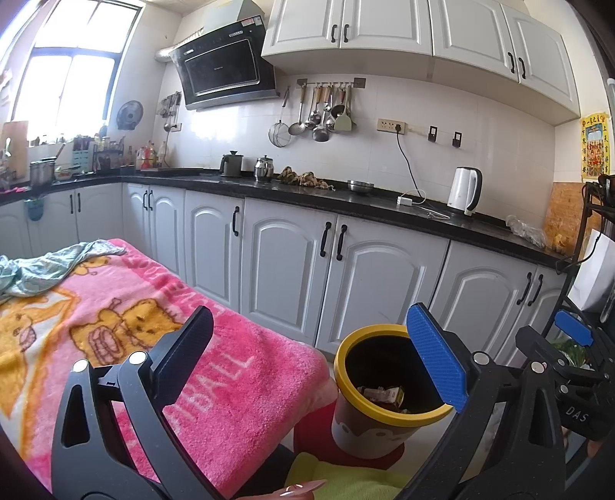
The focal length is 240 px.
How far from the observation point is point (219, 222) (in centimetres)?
102.0

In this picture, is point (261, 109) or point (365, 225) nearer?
point (365, 225)

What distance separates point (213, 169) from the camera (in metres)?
1.649

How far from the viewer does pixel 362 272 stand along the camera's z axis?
0.818 meters

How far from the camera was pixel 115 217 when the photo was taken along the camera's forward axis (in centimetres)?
134.0

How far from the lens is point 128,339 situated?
27.4cm

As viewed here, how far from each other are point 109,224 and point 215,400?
1767mm

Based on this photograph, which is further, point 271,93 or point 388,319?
point 271,93

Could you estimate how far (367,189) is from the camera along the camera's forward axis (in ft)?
3.760

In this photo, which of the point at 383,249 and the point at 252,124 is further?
the point at 252,124

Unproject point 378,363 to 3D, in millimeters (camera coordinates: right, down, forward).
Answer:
(175, 293, 517)

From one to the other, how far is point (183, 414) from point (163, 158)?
216.6 centimetres

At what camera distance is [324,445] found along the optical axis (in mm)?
432

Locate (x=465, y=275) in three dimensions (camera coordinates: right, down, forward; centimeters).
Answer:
(53.7, 10.5, 67.0)

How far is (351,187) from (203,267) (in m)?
0.864

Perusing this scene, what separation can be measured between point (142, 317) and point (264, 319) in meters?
0.762

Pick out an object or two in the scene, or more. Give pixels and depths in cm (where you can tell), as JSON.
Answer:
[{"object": "fluffy pink blanket", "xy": [215, 385], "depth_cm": 25.1}, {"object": "rumpled pale cloth", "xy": [42, 265]}]

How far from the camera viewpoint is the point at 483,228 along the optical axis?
711 millimetres
